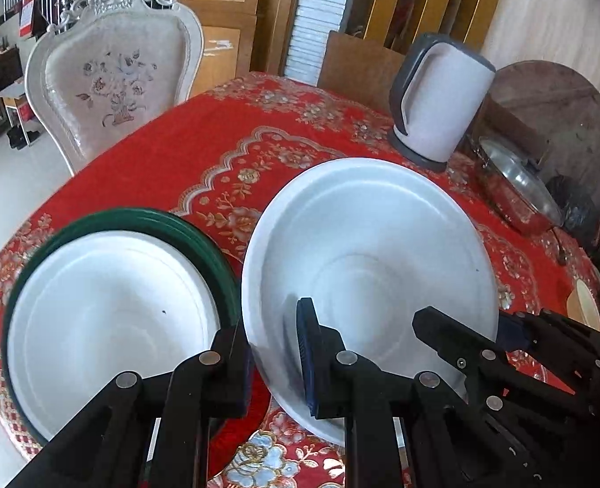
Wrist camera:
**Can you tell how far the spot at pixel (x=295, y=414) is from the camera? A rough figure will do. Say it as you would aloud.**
eight centimetres

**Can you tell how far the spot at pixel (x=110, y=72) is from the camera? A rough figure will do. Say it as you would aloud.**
forty-four centimetres

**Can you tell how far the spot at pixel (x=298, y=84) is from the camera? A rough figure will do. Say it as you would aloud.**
fifty-eight centimetres

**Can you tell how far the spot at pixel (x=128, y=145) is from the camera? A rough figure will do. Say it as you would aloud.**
thirty-two centimetres

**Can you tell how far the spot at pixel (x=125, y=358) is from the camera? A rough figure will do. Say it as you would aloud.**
fifteen centimetres

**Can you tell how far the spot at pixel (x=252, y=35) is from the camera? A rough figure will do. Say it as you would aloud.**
seventy-seven centimetres

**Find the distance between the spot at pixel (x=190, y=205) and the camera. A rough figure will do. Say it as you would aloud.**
twenty-eight centimetres

